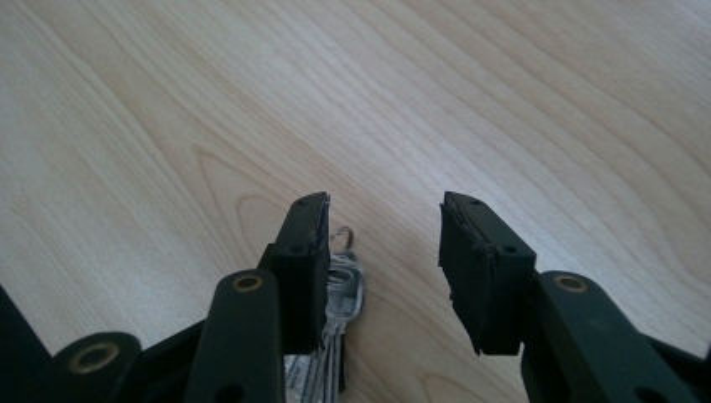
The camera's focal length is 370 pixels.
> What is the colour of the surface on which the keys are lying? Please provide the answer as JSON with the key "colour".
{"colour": "light brown"}
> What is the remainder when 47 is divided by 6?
The remainder when 47 is divided by 6 is 5.
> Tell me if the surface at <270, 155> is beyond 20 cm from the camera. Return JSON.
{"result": false}
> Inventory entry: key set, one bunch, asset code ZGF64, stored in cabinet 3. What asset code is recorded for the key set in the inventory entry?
ZGF64
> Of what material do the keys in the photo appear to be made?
Metal
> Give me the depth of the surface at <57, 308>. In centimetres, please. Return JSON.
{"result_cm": 15.3}
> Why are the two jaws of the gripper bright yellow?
The two jaws of the gripper are black, not bright yellow.
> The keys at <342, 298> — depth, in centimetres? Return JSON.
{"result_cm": 14.0}
